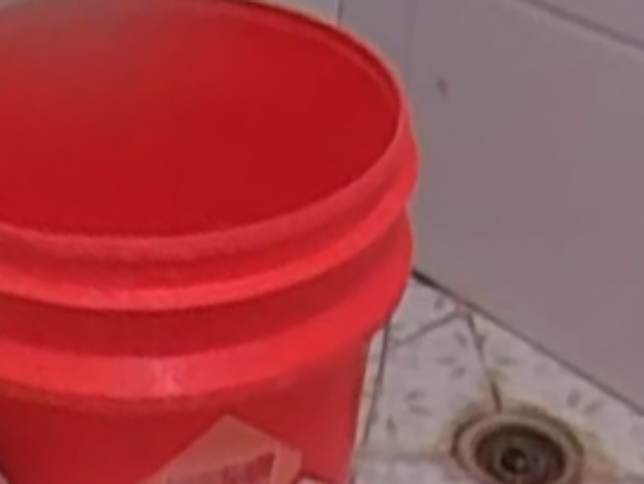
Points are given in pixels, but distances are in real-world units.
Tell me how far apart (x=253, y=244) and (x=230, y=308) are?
0.040m

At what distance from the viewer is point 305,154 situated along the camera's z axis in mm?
923

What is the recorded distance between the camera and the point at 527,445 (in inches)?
48.53

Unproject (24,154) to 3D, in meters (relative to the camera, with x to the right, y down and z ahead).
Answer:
(-0.187, -0.055, 0.895)

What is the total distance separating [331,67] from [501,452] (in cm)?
44.3

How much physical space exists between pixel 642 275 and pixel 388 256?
1.815 feet

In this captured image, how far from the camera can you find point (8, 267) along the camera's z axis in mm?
722

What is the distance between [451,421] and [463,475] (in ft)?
0.236

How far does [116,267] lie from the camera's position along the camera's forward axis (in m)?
0.711

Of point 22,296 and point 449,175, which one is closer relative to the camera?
point 22,296

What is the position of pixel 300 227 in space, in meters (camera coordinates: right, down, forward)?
(-0.011, -0.007, 0.713)

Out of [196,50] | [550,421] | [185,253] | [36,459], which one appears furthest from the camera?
[550,421]

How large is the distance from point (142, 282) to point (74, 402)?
3.49 inches

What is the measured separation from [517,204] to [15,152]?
0.565 metres

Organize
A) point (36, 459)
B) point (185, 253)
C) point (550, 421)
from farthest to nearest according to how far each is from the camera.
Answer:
1. point (550, 421)
2. point (36, 459)
3. point (185, 253)

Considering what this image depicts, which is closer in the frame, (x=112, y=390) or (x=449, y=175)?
(x=112, y=390)

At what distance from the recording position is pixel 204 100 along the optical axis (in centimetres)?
88.6

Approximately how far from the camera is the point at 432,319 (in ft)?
4.533

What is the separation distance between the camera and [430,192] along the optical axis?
4.509 ft

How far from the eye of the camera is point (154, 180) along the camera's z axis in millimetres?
909

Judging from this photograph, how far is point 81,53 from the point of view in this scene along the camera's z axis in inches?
33.43

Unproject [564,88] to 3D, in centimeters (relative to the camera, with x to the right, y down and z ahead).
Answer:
(19.9, -12.6, 122.4)

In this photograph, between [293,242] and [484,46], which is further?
[484,46]
